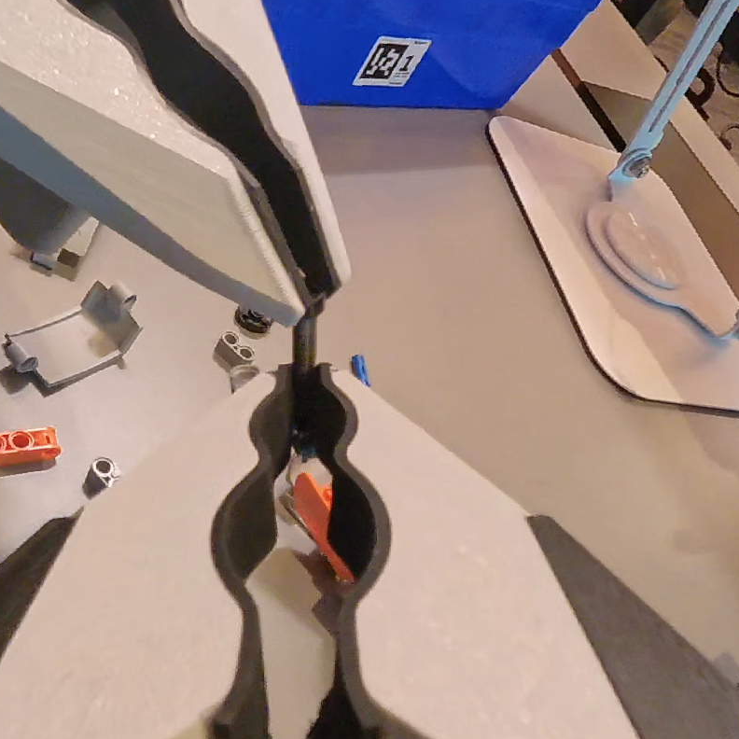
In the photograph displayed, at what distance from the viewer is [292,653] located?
22.6 centimetres

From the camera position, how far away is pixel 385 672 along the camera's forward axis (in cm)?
7.2

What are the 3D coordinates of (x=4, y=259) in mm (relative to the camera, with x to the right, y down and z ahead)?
(-133, -37, 263)

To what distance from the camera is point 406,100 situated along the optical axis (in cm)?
46.9

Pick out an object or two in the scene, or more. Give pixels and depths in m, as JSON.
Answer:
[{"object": "light grey table", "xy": [453, 323], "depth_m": 0.371}, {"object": "black axle", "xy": [307, 338], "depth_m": 0.138}]

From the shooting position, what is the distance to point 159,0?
134 mm

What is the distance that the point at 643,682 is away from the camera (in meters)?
0.073

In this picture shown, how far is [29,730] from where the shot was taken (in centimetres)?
6.2

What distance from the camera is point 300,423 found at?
0.130 metres

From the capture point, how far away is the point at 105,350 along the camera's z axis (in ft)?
0.847
